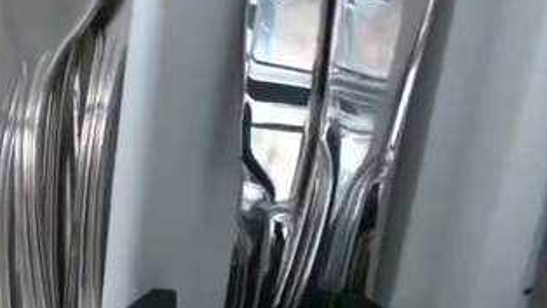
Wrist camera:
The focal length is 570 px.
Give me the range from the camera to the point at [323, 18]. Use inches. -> The camera is 4.1 inches from the point at [323, 18].
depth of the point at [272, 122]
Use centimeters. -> Roughly 10.5 centimeters.
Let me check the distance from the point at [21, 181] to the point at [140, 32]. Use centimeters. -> The distance is about 5.2 centimeters.
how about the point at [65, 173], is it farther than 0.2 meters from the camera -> No
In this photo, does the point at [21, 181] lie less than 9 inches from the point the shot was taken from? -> Yes
